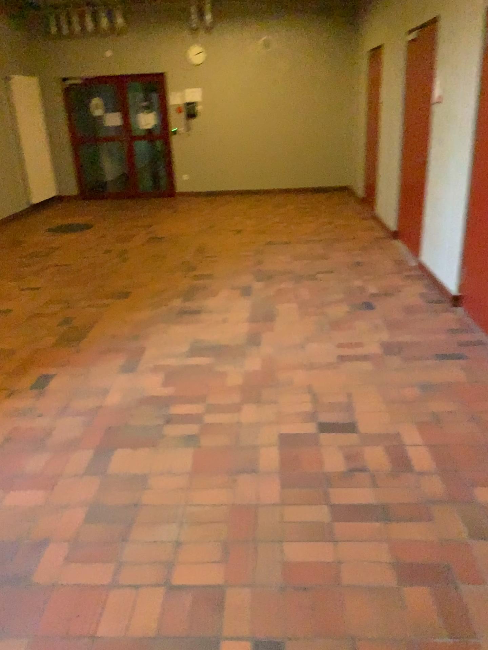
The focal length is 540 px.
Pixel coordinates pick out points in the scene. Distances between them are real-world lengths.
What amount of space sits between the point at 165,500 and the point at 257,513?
0.40 metres

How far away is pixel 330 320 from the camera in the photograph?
4.12m

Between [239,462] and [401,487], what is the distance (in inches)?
28.9

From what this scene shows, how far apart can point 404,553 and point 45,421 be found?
1.93 metres

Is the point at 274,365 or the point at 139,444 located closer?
the point at 139,444

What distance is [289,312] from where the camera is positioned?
14.2 feet

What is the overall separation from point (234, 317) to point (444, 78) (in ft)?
8.23

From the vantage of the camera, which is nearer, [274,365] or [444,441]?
[444,441]

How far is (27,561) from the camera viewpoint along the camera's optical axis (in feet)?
6.63

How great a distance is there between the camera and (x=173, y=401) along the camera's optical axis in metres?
3.07

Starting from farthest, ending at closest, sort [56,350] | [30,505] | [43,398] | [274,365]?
1. [56,350]
2. [274,365]
3. [43,398]
4. [30,505]

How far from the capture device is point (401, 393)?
304 centimetres

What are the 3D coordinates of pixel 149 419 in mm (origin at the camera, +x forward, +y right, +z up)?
(2906, -500, -544)

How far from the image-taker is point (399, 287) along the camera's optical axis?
4.81 m

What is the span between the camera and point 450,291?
171 inches

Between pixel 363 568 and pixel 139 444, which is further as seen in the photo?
pixel 139 444

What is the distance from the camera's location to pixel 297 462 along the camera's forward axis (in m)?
2.51

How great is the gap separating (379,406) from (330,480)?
700 mm

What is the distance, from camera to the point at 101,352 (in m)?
3.69

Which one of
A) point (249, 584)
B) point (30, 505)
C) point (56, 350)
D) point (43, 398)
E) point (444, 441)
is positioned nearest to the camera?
point (249, 584)

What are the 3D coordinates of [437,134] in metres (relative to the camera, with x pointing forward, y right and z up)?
(4.42, 1.59, 1.50)

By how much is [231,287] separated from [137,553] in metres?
3.18

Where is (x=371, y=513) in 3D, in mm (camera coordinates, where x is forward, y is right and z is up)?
(2172, 515, -784)
